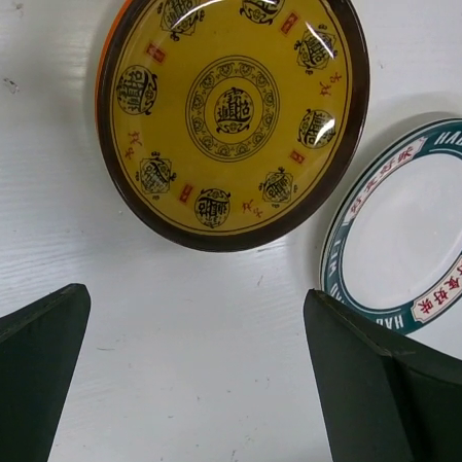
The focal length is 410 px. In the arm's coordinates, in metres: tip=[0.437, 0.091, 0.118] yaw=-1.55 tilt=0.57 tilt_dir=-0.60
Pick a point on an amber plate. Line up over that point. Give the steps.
Amber plate: pixel (232, 102)
Spot straight below the gripper: (148, 224)
Gap right in the picture ~ 0.050 m
Gap up in the picture ~ 0.060 m
Picture right, in the arm's axes = (cos(yaw), sin(yaw)) = (cos(-1.55), sin(-1.55)) = (0.021, -1.000)
Picture up, in the arm's axes = (-sin(yaw), cos(yaw)) = (1.000, 0.021)
Move = gap right * picture right + gap up * picture up = 0.050 * (0.021, -1.000) + 0.060 * (1.000, 0.021) = (0.061, -0.049) m
Goal = tip + move = (0.437, 0.091) + (0.061, -0.049) = (0.498, 0.042) m
Distance to move = sqrt(0.061**2 + (-0.049)**2) = 0.078 m
Already lined up (within 0.02 m)? 0.078 >= 0.02, so no
